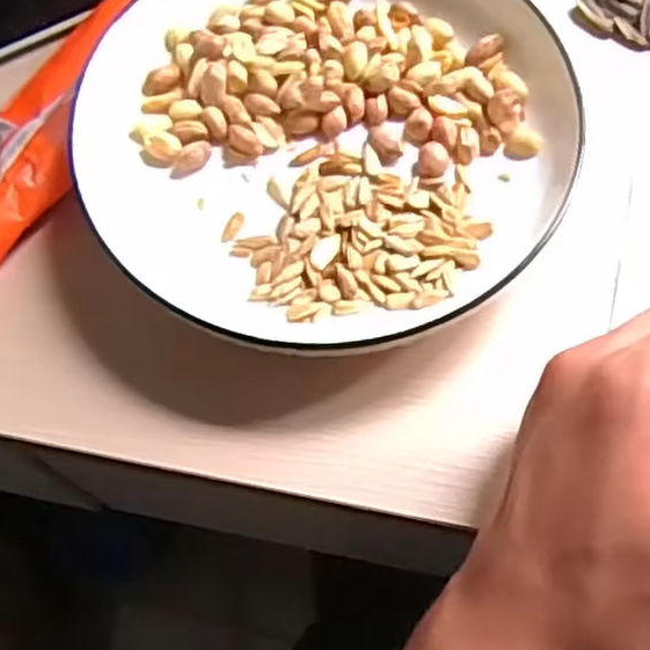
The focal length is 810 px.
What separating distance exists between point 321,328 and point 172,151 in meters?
0.095

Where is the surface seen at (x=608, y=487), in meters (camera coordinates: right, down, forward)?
(0.072, 0.041, 0.207)

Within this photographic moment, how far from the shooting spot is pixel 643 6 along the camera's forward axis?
34.2 centimetres

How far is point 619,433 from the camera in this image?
0.683 feet

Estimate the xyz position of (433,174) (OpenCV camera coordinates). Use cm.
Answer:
(4.1, -5.7, 30.6)

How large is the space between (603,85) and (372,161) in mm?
109

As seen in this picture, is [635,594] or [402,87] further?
[402,87]

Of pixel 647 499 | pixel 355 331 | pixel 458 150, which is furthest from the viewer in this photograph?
pixel 458 150

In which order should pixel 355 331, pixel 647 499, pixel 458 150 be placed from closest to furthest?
pixel 647 499
pixel 355 331
pixel 458 150

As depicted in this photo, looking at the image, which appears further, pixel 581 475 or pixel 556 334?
pixel 556 334

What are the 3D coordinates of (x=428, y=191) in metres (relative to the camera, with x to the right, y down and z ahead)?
(0.039, -0.050, 0.303)

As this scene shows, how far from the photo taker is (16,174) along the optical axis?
0.308m

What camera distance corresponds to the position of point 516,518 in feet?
0.740

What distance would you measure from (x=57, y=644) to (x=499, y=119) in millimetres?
843

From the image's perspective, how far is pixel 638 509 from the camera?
0.661 ft

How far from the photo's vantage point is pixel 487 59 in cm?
31.9

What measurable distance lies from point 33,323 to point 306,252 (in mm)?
106

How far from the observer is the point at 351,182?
0.305 metres

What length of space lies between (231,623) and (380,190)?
0.780 metres

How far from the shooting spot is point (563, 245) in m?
0.309

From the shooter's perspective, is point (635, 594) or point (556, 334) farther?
point (556, 334)

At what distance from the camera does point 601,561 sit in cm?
20.5

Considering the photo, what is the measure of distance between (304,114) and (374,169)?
3.6 cm
